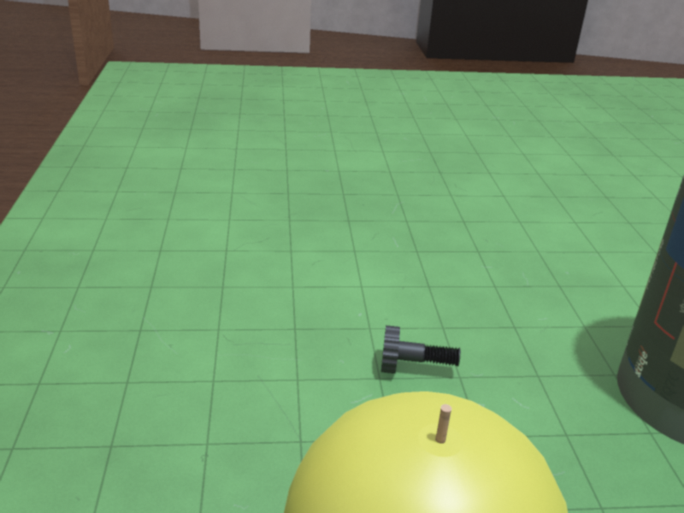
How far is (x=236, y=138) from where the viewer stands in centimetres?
49.3

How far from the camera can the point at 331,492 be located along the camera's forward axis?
0.16m

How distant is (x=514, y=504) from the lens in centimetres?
15.9

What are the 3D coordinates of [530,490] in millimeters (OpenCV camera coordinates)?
(43, 54, 163)

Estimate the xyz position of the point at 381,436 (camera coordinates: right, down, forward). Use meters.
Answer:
(0.010, 0.043, 0.170)

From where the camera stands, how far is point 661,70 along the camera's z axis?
128.82 inches

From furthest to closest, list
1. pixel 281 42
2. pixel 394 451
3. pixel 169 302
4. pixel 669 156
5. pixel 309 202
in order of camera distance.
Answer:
pixel 281 42 > pixel 669 156 > pixel 309 202 > pixel 169 302 > pixel 394 451

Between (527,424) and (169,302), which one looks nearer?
(527,424)

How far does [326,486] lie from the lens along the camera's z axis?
0.17 meters

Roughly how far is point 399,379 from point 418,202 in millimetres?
161

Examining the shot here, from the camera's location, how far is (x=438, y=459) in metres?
0.16

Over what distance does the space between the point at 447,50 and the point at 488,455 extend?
10.586 feet

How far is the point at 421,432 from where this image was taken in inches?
6.66

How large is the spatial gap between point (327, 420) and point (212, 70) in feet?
1.42

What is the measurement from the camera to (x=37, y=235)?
367 millimetres

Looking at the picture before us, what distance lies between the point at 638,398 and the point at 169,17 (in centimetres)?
369.0

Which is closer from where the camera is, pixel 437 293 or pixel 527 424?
pixel 527 424

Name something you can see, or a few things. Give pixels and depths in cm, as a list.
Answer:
- bolt (414, 351): 28.4 cm
